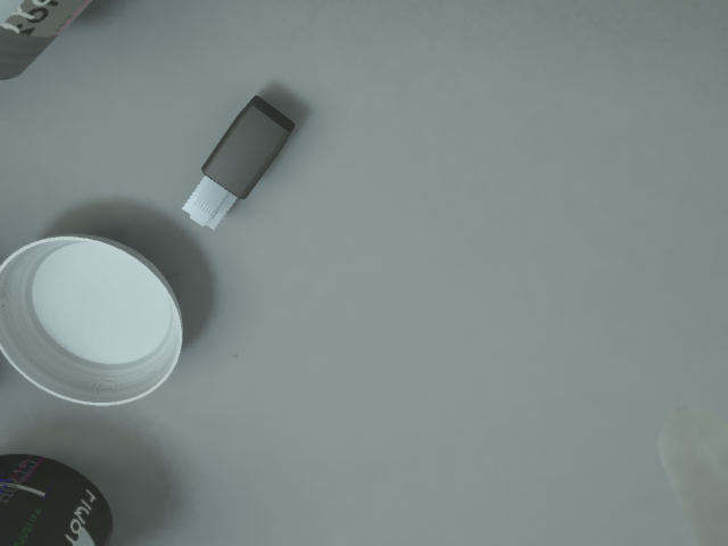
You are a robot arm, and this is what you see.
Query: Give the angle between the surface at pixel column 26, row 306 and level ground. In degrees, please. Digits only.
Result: 53
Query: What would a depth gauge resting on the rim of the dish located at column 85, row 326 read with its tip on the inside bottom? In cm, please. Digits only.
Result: 1.4
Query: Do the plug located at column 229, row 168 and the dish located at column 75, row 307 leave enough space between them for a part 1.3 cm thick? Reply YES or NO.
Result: YES
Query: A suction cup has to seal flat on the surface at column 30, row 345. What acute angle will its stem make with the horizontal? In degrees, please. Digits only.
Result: 29
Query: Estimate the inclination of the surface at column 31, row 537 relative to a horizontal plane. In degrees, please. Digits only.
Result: 86
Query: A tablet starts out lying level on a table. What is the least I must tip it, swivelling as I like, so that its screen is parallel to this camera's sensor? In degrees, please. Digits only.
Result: 25
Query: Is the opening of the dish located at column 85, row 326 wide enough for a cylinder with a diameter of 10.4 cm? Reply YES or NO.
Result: NO
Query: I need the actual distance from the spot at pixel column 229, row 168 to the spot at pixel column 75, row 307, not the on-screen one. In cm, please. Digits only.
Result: 7.8
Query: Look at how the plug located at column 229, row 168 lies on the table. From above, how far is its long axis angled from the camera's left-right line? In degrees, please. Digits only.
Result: 52
